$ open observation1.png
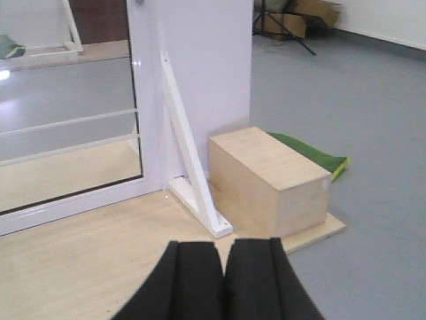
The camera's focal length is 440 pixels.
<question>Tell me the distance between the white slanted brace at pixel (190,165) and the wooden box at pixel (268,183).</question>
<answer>0.29 metres</answer>
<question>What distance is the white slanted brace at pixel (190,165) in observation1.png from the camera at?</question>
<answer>1.58 metres</answer>
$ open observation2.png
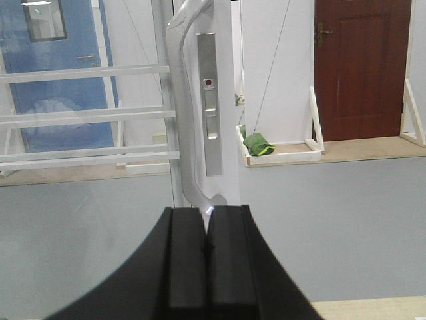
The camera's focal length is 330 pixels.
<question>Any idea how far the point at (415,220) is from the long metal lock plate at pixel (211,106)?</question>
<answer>1.83 metres</answer>
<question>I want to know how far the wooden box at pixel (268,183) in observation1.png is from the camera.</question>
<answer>1.49 metres</answer>
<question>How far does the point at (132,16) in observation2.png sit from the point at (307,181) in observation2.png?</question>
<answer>2.13 metres</answer>
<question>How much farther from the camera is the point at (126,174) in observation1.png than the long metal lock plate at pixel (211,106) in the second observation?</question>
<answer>1.25 metres</answer>
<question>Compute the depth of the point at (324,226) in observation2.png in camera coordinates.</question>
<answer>1.84 metres</answer>
